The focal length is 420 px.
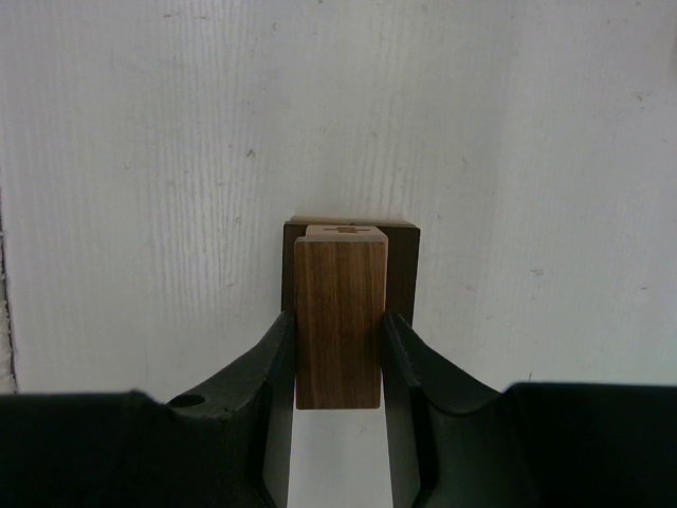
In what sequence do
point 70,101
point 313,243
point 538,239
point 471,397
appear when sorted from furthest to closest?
point 538,239
point 70,101
point 313,243
point 471,397

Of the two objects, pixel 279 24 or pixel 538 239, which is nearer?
pixel 279 24

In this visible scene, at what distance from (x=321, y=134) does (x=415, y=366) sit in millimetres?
136

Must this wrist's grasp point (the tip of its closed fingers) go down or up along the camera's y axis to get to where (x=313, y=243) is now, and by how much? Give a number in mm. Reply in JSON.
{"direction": "up", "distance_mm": 23}

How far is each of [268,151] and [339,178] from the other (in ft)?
0.117

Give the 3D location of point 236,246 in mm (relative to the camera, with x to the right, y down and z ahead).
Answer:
(-54, -7, 203)

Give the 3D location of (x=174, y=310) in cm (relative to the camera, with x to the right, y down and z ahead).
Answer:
(-8.6, 2.5, 20.6)

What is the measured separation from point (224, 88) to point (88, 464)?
188mm

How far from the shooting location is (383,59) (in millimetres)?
193

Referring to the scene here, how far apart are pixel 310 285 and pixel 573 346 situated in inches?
6.79

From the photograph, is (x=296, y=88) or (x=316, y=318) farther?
(x=296, y=88)

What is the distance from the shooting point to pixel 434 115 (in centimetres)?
20.0

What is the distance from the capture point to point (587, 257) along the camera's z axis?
22.2 centimetres

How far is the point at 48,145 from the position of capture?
0.608 feet

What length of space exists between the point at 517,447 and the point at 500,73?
0.669 ft

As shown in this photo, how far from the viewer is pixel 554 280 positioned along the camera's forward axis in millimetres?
223

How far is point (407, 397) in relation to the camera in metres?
0.074

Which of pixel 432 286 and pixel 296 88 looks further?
pixel 432 286

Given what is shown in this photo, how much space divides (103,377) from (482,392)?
7.90 inches

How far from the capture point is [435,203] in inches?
8.22

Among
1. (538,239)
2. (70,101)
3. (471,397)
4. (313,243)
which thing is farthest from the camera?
(538,239)

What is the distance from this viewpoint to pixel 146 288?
0.202m

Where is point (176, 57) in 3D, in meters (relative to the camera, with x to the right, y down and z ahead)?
(-0.077, -0.091, 0.185)

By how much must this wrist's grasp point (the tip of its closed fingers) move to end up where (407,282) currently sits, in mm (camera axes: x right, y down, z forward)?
(28, -8, 35)

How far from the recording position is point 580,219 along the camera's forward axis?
0.217m

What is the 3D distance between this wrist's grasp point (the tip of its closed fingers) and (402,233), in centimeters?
5.0

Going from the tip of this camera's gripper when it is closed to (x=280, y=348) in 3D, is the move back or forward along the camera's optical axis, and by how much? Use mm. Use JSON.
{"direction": "back", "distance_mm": 42}
